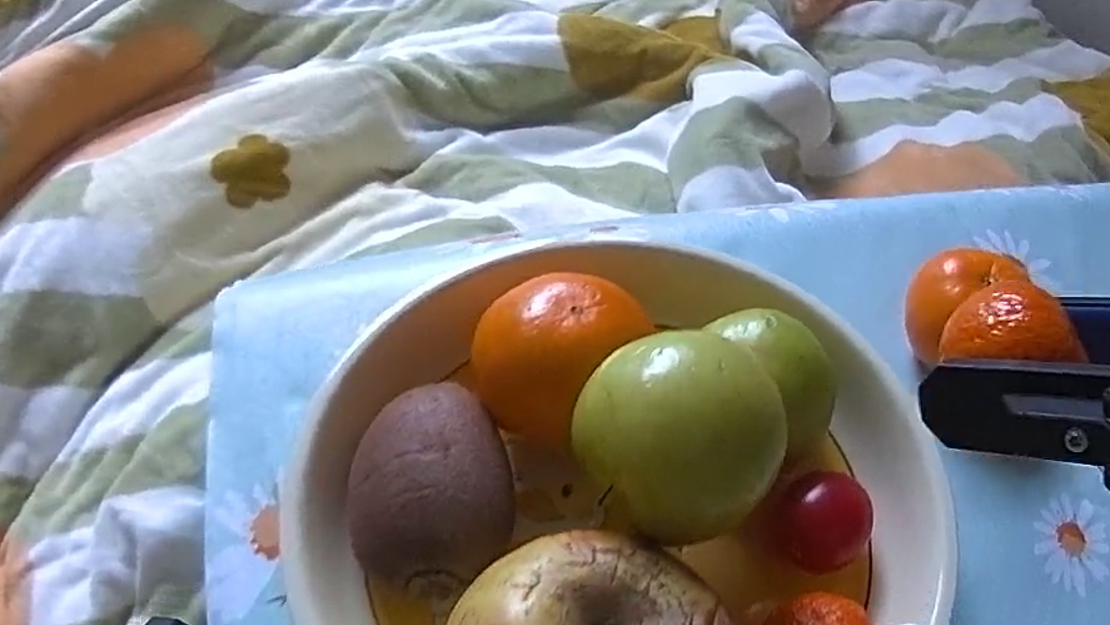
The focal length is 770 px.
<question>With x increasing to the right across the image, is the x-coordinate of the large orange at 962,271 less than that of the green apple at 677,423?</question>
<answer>no</answer>
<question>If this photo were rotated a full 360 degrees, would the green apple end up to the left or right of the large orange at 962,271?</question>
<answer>left</answer>
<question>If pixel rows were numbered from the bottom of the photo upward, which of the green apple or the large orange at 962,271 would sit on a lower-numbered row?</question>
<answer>the green apple</answer>
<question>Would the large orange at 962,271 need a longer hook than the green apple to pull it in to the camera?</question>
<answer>yes</answer>
